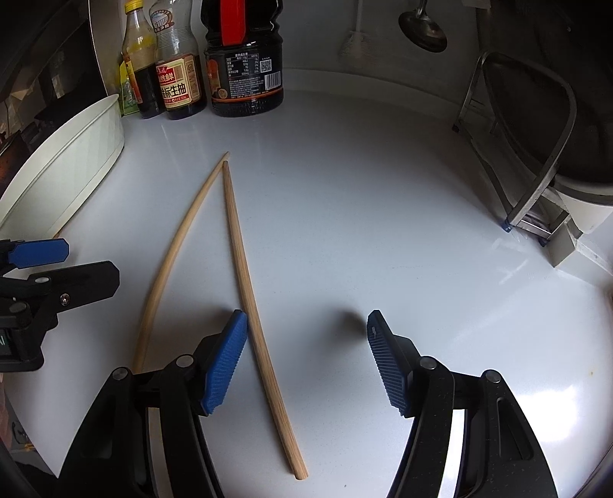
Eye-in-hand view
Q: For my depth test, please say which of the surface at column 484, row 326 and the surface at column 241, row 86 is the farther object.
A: The surface at column 241, row 86
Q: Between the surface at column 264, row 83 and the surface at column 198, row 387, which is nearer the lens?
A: The surface at column 198, row 387
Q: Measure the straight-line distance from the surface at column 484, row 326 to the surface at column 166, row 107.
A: Around 44.8 cm
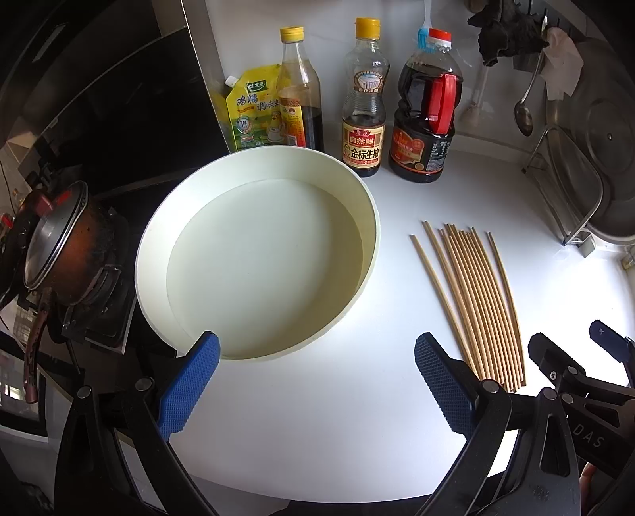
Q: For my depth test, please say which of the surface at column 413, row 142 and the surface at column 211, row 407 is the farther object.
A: The surface at column 413, row 142
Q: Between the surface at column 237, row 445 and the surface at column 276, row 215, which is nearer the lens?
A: The surface at column 237, row 445
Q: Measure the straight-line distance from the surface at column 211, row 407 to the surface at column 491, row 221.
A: Around 49.2 cm
